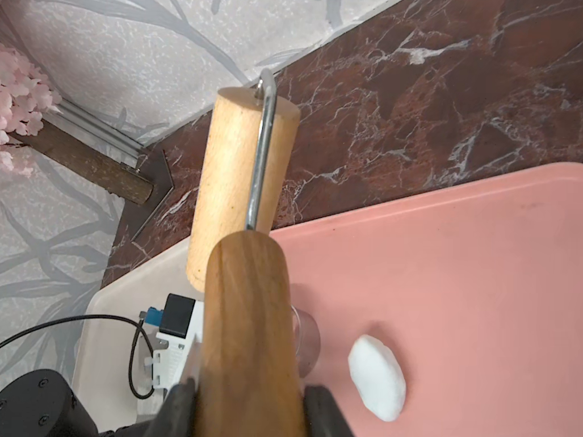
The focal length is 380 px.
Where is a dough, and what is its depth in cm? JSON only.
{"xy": [374, 367], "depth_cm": 31.5}
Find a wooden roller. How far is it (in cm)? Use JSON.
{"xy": [238, 106], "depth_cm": 14.9}
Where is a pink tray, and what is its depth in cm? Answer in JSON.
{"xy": [495, 277], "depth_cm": 30.5}
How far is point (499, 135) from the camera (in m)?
0.349
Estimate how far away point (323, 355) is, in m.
0.382
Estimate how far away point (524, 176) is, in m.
0.312
